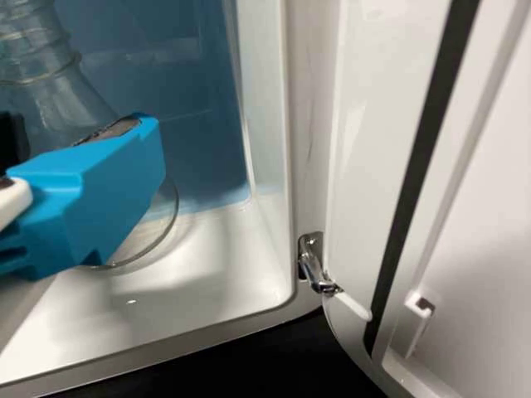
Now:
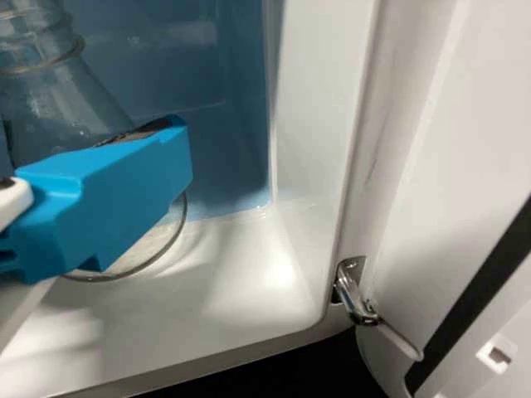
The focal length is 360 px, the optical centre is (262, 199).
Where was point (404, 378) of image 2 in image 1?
[363, 341]
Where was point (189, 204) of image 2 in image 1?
[181, 201]
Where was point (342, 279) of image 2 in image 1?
[304, 254]
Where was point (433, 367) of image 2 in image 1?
[379, 323]
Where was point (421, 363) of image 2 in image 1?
[372, 322]
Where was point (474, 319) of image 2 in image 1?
[397, 270]
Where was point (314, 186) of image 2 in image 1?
[273, 171]
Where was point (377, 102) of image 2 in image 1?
[302, 92]
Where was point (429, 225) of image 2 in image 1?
[355, 193]
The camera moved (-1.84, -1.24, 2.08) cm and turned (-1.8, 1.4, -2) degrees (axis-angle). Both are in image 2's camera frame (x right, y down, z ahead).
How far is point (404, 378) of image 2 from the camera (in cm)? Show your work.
Same point in image 1: (363, 341)
Lens distortion: small
With the camera's turn undone = (363, 341) rotated by (1.8, -1.4, 2) degrees = (348, 330)
Disparity in x = 348 - 404 = -56 px
Pixels from centre = 348 - 262 = 86 px
Depth = (focal length * move right - pixels from centre * move ahead) / disparity = (360 * (-1.84) - 86 * 2.08) / (-56) = (-662.4 - 178.88) / (-56) = -841.28 / (-56) = 15.0 cm
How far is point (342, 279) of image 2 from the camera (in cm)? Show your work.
Same point in image 1: (304, 254)
Lens distortion: small
With the camera's turn undone = (304, 254) rotated by (1.8, -1.4, 2) degrees = (293, 244)
Disparity in x = 293 - 342 = -49 px
Pixels from centre = 293 - 262 = 31 px
Depth = (focal length * move right - pixels from centre * move ahead) / disparity = (360 * (-1.84) - 31 * 2.08) / (-49) = (-662.4 - 64.48) / (-49) = -726.88 / (-49) = 14.8 cm
